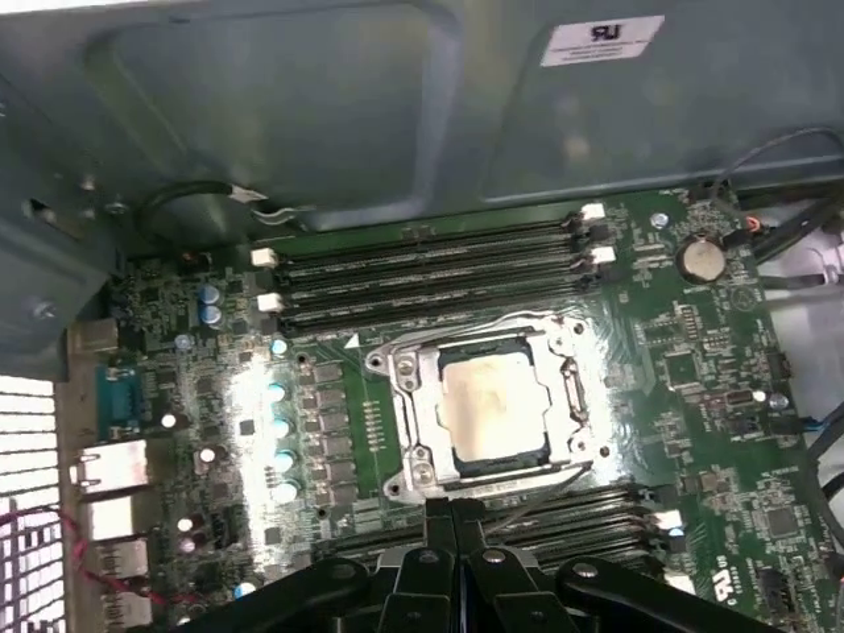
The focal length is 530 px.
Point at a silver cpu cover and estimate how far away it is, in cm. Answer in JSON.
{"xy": [488, 396], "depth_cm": 22.6}
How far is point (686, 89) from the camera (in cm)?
17.5
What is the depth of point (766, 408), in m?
0.241
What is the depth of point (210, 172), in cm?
18.2
